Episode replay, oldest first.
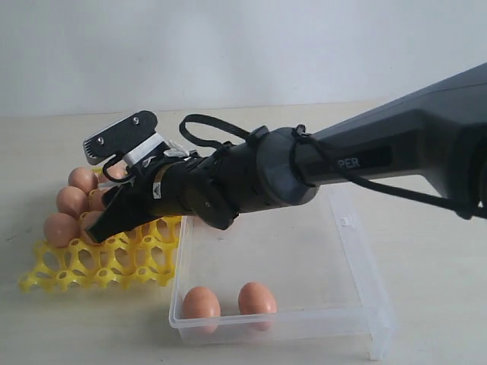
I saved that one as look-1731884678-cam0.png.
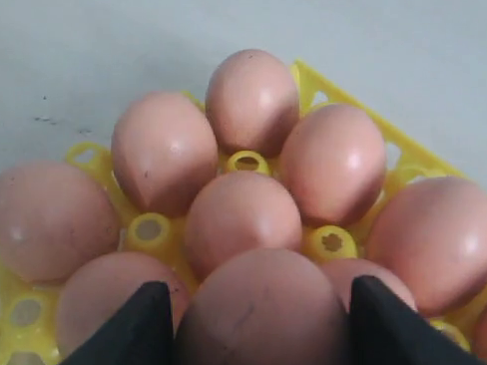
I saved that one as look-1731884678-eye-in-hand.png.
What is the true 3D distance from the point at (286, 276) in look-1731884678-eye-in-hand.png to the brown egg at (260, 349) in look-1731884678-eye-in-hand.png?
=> Approximately 0.017 m.
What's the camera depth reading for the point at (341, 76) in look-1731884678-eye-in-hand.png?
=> The depth is 0.304 m.
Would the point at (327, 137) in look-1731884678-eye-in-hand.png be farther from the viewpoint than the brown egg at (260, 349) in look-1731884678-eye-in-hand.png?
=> yes
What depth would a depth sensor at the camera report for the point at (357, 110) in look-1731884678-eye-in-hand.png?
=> About 0.187 m.
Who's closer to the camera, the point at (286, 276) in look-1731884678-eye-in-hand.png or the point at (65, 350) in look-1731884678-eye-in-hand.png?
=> The point at (286, 276) in look-1731884678-eye-in-hand.png is in front.
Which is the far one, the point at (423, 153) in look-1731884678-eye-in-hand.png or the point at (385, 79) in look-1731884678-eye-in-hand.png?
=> The point at (385, 79) in look-1731884678-eye-in-hand.png is further away.
